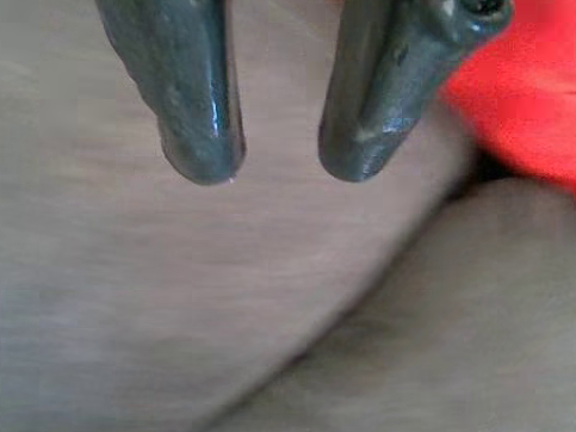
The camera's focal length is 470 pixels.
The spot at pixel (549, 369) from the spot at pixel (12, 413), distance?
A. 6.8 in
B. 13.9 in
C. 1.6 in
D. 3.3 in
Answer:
B
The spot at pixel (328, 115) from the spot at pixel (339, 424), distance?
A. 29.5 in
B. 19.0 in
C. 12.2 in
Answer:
C
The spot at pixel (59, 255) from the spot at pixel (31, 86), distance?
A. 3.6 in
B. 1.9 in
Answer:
A
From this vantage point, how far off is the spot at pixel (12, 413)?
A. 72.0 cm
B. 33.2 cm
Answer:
B
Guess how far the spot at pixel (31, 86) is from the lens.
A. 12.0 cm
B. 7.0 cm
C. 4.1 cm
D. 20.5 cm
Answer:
D
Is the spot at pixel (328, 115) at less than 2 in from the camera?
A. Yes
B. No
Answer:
B
